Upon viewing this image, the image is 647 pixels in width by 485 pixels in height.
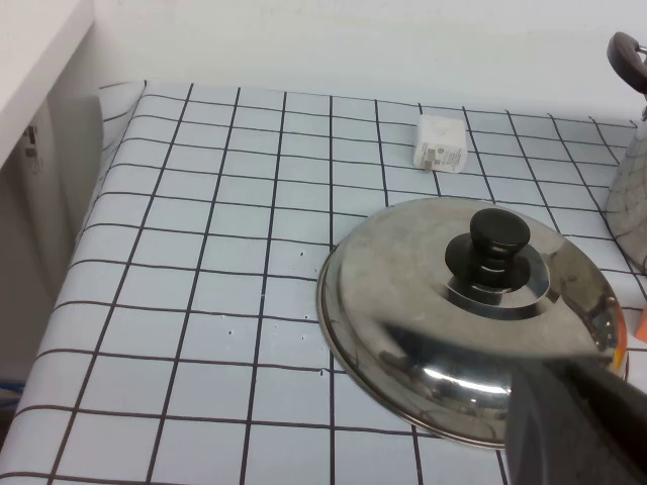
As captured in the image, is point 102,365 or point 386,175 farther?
point 386,175

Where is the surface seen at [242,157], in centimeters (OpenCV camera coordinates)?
(-7.1, -8.6, 55.8)

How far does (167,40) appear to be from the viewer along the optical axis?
63.1cm

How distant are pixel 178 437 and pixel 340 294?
0.134m

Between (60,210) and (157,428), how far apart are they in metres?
0.446

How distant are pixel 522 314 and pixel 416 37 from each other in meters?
0.368

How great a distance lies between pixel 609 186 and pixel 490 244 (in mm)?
287

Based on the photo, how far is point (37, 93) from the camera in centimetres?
49.5

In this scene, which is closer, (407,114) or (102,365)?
(102,365)

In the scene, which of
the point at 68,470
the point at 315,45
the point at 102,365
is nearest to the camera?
the point at 68,470

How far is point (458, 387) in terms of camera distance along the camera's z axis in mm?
344

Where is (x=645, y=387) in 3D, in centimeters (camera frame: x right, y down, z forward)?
(21.1, 8.9, 39.9)

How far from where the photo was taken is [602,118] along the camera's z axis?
2.309ft

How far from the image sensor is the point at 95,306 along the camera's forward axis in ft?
1.314

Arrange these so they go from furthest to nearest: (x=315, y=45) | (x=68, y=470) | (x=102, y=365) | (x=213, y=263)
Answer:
(x=315, y=45) > (x=213, y=263) > (x=102, y=365) > (x=68, y=470)

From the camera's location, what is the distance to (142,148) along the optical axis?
0.549 m

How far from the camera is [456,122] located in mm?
602

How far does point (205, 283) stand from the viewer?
428 mm

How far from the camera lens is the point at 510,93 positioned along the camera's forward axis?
2.230 ft

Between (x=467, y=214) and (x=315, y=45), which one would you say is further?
(x=315, y=45)

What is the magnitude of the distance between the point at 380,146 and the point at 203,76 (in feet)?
0.688

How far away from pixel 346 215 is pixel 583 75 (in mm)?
349

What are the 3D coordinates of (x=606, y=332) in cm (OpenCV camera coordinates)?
(18.1, 5.2, 39.0)
